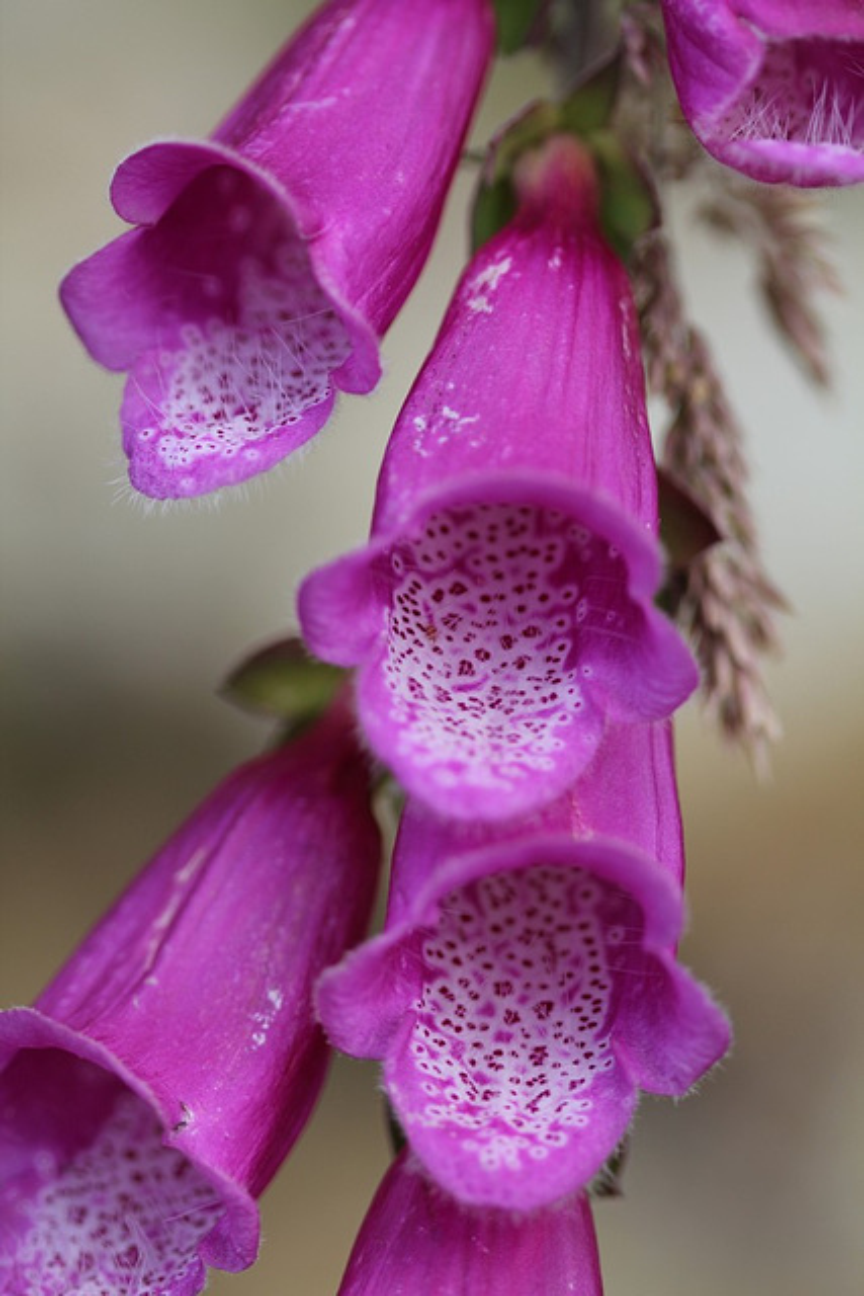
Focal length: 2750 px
<question>Distance of the flower tube @ [512, 527] from the lens in millimeters? Number only.</question>
<answer>175</answer>
<question>I'd like the distance from the camera to the flower lip @ [525, 1011]. [millimeters] Number only.</question>
<answer>175</answer>
<question>How far away from the viewer does the dried seed spike @ [719, 487] sit in millimeters? Number only.</question>
<answer>206</answer>
<question>How far is the dried seed spike @ [719, 487] from the small green leaf @ [284, 683] in millimeters? Number only.</question>
<answer>37</answer>
<question>Let me know the depth of pixel [705, 385]. [millimeters] Number only.</question>
<answer>206</answer>
